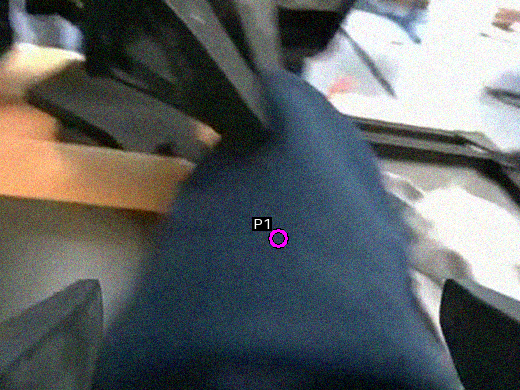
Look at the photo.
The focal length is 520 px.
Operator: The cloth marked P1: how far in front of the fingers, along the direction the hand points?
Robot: 2.9 cm
